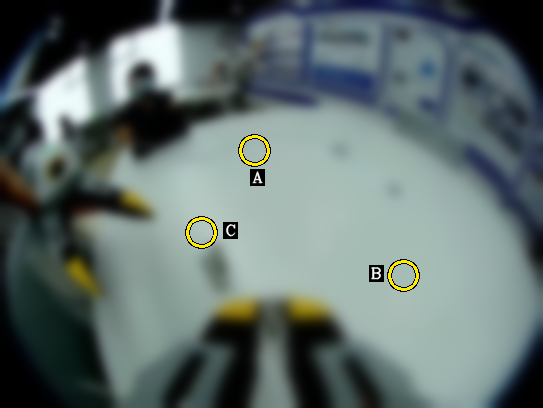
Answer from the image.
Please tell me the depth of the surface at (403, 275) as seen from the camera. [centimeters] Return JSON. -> {"answer_cm": 19.8}
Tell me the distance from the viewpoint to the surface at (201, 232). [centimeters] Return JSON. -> {"answer_cm": 25.5}
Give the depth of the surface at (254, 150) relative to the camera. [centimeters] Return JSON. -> {"answer_cm": 45.8}
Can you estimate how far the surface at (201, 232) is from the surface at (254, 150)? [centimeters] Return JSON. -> {"answer_cm": 27.6}
